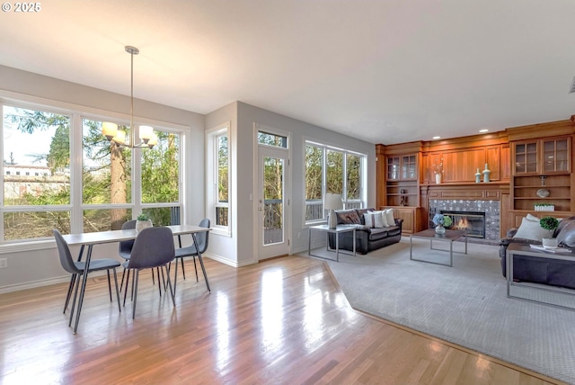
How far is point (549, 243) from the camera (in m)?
3.186
